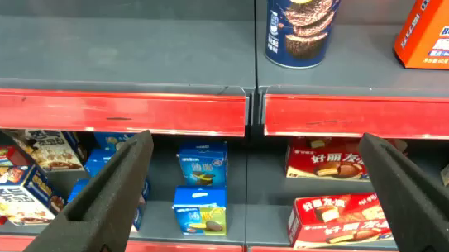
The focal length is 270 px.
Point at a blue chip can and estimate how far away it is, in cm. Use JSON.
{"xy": [301, 30], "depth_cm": 24.9}
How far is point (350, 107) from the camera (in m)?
0.257
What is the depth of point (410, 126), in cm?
26.5
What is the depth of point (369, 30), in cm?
32.5
